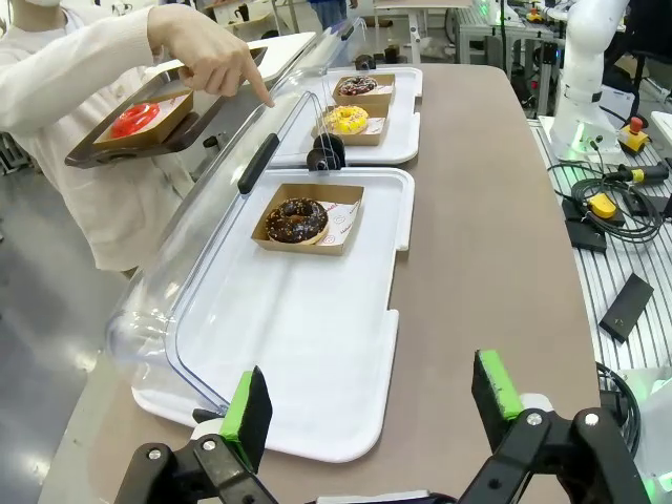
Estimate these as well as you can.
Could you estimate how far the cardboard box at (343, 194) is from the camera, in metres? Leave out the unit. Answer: 0.599
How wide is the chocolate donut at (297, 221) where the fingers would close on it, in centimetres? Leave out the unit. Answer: 9.0
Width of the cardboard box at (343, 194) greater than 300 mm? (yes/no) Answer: No
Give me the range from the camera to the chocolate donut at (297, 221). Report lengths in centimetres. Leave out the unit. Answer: 55.4
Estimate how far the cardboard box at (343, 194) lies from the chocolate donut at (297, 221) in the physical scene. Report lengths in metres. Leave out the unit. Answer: 0.094
